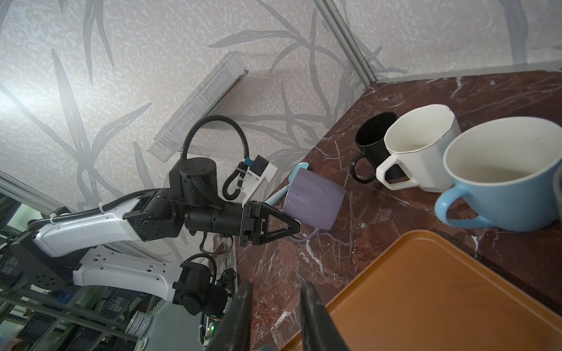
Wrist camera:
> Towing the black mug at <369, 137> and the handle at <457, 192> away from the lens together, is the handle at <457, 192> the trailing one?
yes
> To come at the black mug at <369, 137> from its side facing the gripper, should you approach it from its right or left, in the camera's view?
left
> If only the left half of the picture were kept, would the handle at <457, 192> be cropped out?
yes
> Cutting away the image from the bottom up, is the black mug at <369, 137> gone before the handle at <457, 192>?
no
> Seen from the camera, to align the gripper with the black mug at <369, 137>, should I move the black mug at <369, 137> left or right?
left
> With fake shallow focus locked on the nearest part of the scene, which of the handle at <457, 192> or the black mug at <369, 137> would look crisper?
the handle
